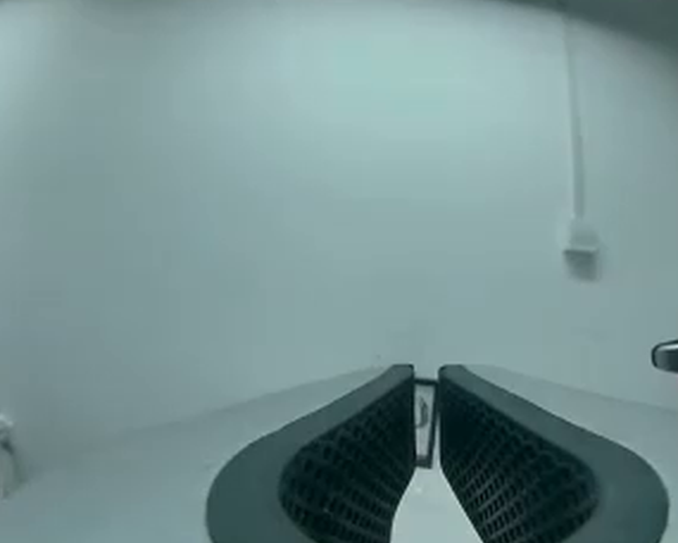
Prompt: please estimate depth for the white wall at 246,206
(1) 99.1 centimetres (2) 22.2 centimetres (3) 46.9 centimetres
Response: 1

Prompt: What's the distance from my viewpoint to the spot at 496,46?
(1) 25.8 centimetres (2) 91.7 centimetres (3) 172.9 centimetres (4) 48.6 centimetres
Response: 2

Prompt: Estimate the camera's range to the spot at 591,67.
(1) 151.9 centimetres (2) 86.7 centimetres
Response: 2

Prompt: How far is the spot at 405,141 from where the picture was taken?
(1) 180.2 centimetres (2) 345.1 centimetres (3) 94.1 centimetres
Response: 3

Prompt: From the camera, how far is the spot at 427,129?
(1) 154.6 centimetres (2) 93.4 centimetres (3) 255.8 centimetres (4) 56.4 centimetres
Response: 2

Prompt: Which object has the greater depth, the spot at 424,375 or the spot at 108,72?
(1) the spot at 424,375 (2) the spot at 108,72
Response: 2

